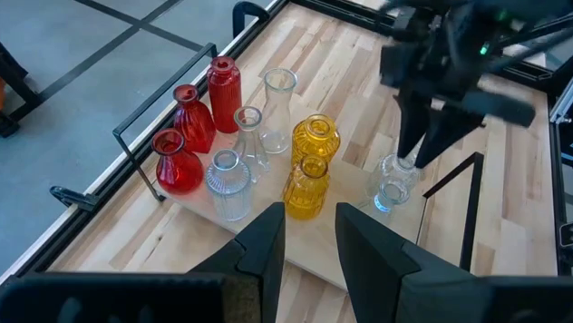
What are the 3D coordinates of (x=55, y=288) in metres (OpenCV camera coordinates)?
(-0.027, 0.015, 0.034)

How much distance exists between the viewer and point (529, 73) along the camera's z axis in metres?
0.754

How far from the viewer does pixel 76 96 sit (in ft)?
5.545

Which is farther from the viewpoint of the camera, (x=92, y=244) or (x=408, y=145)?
(x=92, y=244)

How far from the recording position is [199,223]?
0.476m

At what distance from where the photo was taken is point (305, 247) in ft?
1.400

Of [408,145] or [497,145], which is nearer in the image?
[408,145]

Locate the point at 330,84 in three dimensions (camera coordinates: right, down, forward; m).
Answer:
(0.102, -0.178, 0.685)

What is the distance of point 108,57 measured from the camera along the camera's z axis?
74.38 inches

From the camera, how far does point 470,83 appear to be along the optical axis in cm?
28.2

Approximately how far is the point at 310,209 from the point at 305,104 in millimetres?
292

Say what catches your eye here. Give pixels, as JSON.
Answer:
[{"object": "clear vase", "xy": [393, 183]}]

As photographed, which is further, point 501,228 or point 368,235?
point 501,228

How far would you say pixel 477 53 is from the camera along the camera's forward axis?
0.277 metres

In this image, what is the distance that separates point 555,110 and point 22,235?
75.64 inches

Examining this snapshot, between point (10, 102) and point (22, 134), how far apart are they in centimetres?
22.8

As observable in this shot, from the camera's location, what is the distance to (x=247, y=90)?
649mm

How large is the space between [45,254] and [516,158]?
868mm
